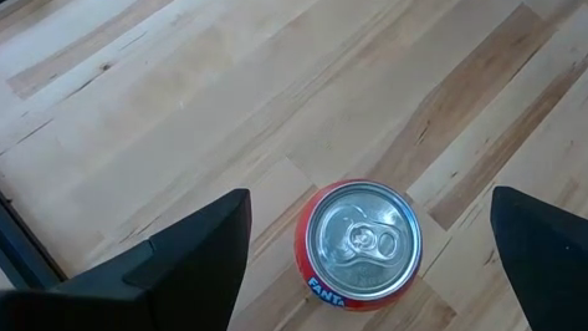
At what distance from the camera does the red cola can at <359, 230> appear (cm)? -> 18.8 cm
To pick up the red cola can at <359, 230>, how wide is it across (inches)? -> 2.3 in
